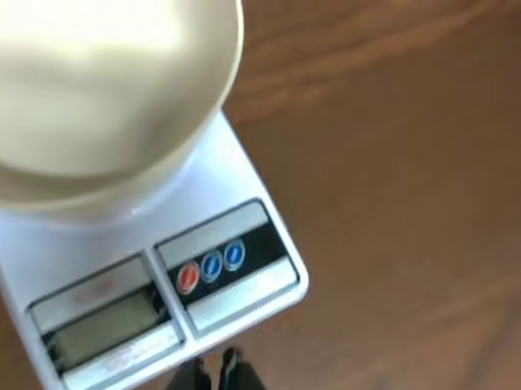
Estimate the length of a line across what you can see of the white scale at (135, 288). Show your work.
Physical size: about 15.4 cm
Edges: (13, 319), (271, 199)
Apparent size = sqrt((271 - 13)^2 + (319 - 199)^2) = 285 px
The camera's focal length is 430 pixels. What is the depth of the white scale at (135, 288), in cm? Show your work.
Distance = focal length * physical size / apparent size = 430 * 15.4 / 285 = 23.2 cm
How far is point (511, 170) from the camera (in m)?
0.288
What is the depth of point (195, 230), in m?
0.238
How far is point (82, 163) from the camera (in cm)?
22.8
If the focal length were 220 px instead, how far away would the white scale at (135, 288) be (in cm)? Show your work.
Distance = focal length * physical size / apparent size = 220 * 15.4 / 285 = 11.9 cm
